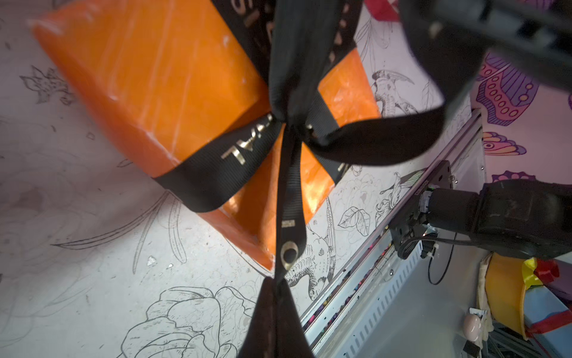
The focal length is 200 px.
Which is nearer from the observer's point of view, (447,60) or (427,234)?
(447,60)

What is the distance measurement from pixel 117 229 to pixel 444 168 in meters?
0.49

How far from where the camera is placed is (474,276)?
534mm

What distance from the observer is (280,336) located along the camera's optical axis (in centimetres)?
6.2

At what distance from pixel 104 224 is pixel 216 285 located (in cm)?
9.7

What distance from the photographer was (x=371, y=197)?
0.928ft

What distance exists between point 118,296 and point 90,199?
0.220 feet

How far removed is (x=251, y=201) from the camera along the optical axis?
99 mm

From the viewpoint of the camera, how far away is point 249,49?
93 millimetres

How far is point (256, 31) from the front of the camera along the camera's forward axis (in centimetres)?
9.4

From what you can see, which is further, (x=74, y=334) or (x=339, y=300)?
(x=339, y=300)

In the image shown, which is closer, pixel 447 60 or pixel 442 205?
pixel 447 60

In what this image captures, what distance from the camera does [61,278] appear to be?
125 mm

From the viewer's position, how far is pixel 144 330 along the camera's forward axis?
0.15 metres

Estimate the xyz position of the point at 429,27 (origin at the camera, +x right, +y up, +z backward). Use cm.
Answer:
(4.8, 4.4, -6.3)

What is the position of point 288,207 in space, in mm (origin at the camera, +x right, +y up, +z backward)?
(5, -13, -90)

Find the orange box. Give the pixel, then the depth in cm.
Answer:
(173, 78), 7.9 cm

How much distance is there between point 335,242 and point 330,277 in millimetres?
41
